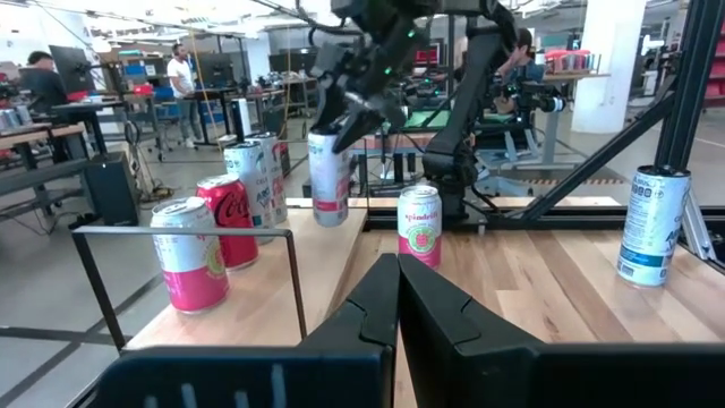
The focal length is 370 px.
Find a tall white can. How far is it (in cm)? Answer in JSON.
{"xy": [660, 185], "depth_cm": 44.5}
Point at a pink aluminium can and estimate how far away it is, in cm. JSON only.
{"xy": [419, 202], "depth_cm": 52.4}
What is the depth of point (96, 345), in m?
1.764
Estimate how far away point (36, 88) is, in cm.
341.5
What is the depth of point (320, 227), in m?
0.635
